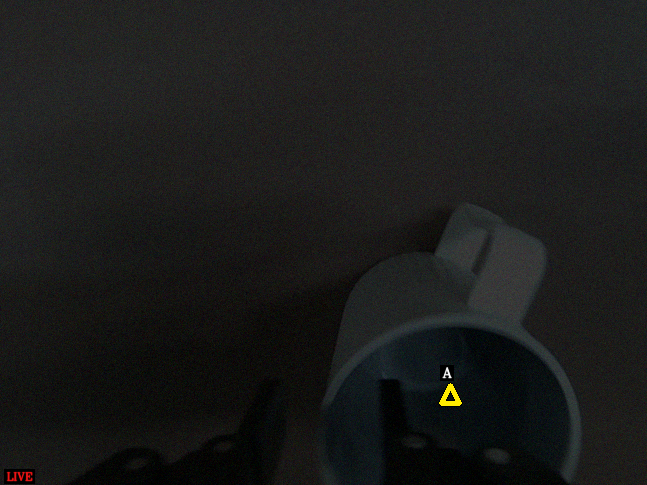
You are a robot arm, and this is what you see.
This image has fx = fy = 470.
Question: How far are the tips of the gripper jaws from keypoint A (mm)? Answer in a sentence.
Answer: The gap from the gripper tips to keypoint A is around 73 mm.

